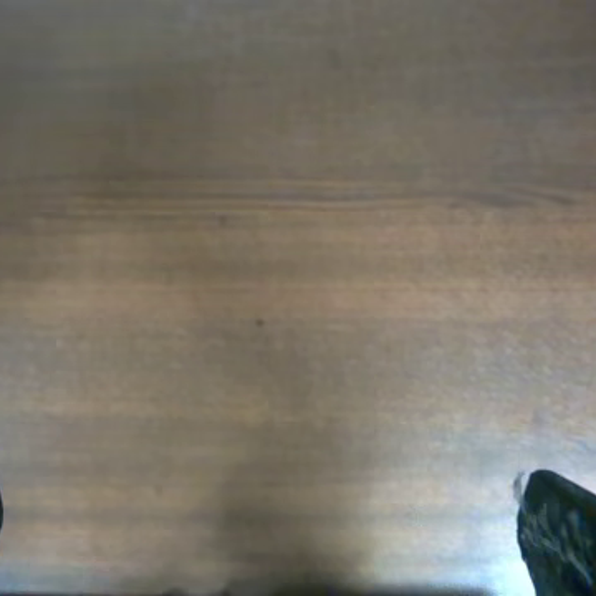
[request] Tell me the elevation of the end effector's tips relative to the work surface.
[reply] The drop is 0.345 m.
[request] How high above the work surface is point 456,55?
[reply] Its height is 0.000 m.
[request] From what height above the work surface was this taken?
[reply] It's 0.445 m up.
